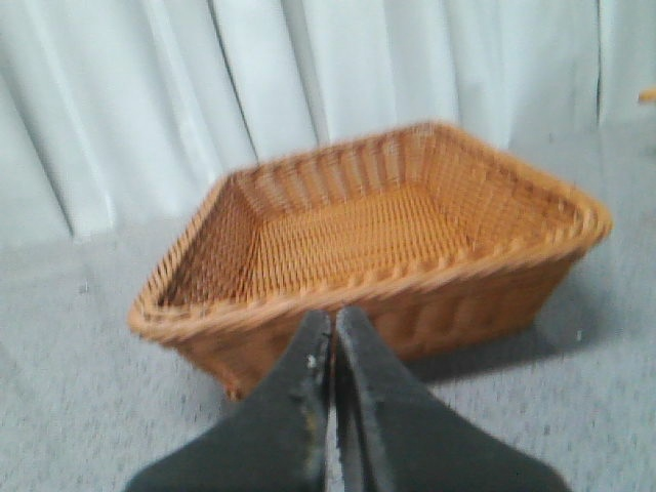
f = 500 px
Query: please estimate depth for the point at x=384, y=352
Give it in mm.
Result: 91 mm
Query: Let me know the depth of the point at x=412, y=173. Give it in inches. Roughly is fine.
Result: 21 in
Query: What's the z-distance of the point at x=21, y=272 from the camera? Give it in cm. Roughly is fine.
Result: 61 cm
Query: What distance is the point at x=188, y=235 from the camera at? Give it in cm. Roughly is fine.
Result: 37 cm
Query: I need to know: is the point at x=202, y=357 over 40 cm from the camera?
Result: no
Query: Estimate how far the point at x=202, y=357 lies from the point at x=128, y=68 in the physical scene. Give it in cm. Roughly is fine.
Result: 50 cm
